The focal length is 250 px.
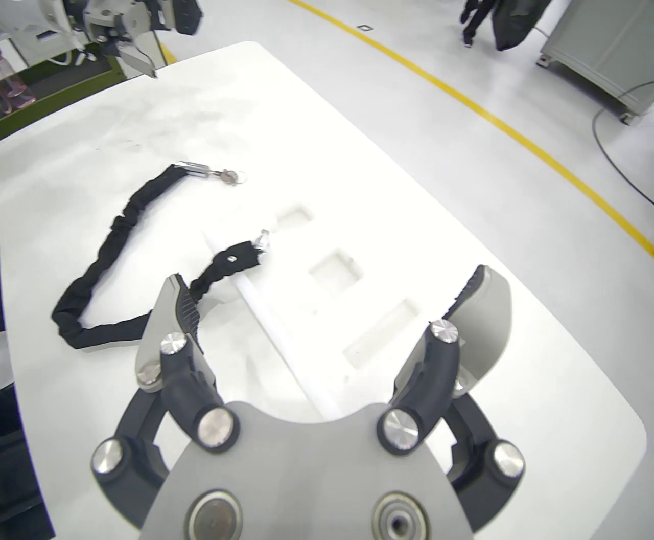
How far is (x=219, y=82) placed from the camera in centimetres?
48.4

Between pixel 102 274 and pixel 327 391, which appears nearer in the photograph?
pixel 327 391

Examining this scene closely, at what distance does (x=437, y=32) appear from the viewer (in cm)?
200.2

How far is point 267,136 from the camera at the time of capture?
1.359 ft

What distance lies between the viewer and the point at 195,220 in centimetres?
34.2

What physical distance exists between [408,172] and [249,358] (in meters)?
1.228

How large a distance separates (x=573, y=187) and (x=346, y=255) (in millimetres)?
1746

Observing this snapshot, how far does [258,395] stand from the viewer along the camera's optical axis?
0.254 m

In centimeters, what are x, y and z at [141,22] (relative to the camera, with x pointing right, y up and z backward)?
(-22.5, 30.3, -28.1)

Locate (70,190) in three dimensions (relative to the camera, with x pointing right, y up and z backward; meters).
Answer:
(-0.395, 0.110, -0.365)

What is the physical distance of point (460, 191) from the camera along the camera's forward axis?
3.881 ft

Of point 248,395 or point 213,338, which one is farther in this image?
point 213,338

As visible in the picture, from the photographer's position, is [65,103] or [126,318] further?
[65,103]

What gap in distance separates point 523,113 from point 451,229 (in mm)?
1939

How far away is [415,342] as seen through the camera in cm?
24.5

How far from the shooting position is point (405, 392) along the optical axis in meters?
0.068

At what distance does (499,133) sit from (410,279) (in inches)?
67.41

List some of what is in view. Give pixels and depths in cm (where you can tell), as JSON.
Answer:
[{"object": "chain", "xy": [119, 222]}, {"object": "metal pin", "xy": [263, 239], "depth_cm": 28.8}, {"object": "metal lock", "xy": [191, 166], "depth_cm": 37.2}, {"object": "key", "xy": [230, 177], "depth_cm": 36.9}, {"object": "tray", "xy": [302, 307], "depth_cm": 25.9}, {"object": "tabletop", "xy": [306, 128], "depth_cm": 42.5}]
